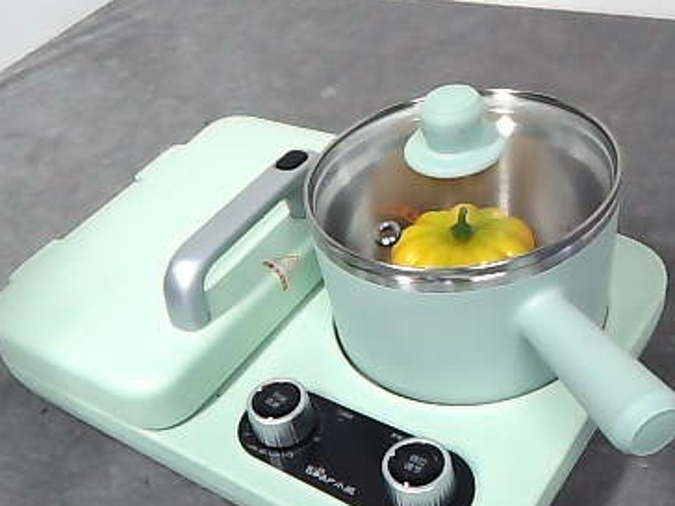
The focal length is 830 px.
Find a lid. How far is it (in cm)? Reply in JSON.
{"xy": [462, 139], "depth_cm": 39.1}
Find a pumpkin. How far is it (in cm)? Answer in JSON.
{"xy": [462, 238], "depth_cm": 44.1}
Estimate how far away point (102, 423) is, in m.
0.496
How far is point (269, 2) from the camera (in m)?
0.990
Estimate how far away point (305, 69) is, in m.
0.852
